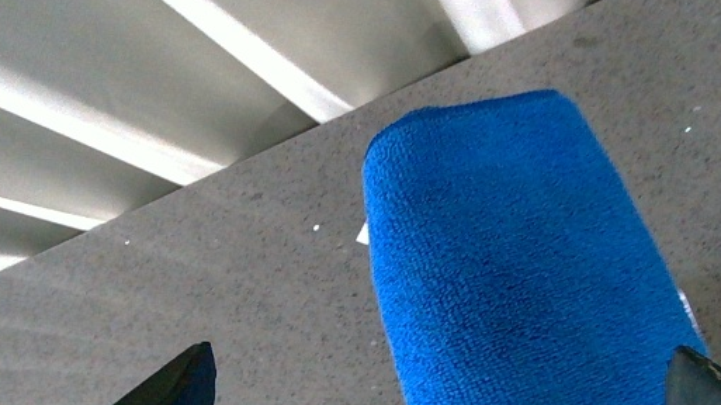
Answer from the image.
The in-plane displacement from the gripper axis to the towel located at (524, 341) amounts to 4 centimetres to the right and 5 centimetres down.
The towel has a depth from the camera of 19 centimetres.
